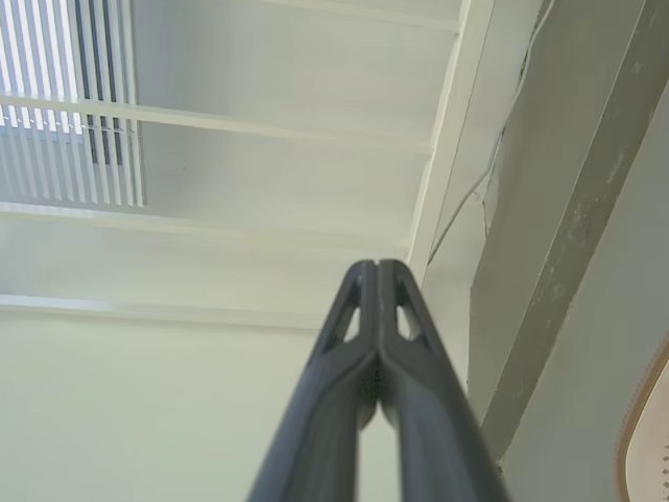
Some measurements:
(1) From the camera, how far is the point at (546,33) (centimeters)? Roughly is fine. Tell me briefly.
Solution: Roughly 89 cm from the viewpoint.
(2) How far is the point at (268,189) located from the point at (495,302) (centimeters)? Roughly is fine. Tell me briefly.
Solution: ~53 cm
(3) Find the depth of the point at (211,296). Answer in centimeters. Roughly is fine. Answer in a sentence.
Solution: The camera is 107 cm from the point at (211,296).
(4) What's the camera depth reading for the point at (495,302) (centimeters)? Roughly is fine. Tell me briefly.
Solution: 101 cm from the camera.
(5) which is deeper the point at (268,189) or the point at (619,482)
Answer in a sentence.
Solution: I'd go with the point at (268,189).
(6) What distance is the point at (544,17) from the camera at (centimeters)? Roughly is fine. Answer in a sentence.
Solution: It's roughly 85 cm from the lens.
